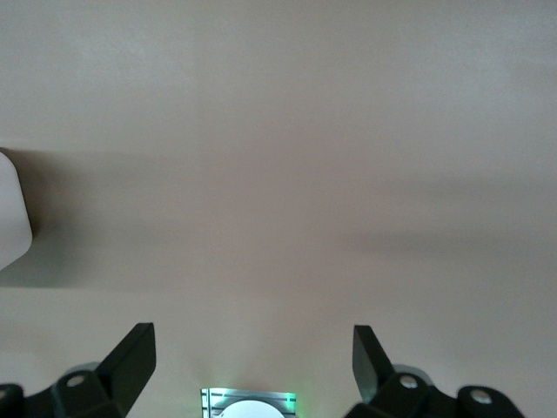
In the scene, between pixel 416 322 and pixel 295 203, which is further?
pixel 416 322

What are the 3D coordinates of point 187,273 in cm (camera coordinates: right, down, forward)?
(-16.8, 11.4, 60.6)

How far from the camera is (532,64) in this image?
47.5 cm

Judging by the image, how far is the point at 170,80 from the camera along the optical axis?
0.505m

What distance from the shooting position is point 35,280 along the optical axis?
62.7 cm

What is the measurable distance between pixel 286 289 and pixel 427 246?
254 mm

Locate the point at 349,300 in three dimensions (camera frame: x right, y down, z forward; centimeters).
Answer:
(12.4, 16.1, 60.6)

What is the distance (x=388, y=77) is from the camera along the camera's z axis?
489mm

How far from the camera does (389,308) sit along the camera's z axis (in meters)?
0.608

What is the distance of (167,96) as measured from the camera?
1.680 ft

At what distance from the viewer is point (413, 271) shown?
22.95 inches

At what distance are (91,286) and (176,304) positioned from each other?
0.161 m

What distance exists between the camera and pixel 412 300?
1.971 ft

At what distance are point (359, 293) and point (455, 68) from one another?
1.275 ft

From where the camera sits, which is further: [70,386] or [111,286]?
[111,286]

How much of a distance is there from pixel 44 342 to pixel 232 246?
449 millimetres

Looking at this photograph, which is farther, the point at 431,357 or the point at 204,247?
the point at 431,357

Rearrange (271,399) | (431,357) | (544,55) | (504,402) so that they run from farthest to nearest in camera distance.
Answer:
(271,399) > (431,357) > (544,55) > (504,402)

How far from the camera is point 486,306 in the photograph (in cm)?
59.7

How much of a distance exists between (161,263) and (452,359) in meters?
0.574

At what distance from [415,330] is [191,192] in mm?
474

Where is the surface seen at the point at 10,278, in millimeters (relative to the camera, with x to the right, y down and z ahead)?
(-509, 128, 627)

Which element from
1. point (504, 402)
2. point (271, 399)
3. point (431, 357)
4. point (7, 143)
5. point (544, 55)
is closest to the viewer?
point (504, 402)
